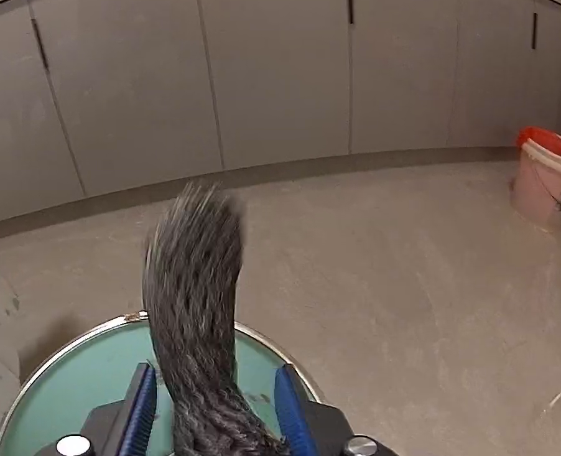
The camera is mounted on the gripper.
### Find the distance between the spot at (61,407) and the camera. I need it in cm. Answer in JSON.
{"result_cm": 22.2}

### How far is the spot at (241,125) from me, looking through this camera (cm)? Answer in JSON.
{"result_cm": 108.3}

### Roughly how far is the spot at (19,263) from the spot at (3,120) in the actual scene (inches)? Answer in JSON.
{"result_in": 17.2}

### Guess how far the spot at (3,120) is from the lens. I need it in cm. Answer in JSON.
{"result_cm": 85.0}

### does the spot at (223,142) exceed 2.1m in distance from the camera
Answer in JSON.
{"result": false}

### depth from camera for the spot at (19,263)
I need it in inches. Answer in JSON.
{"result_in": 37.8}

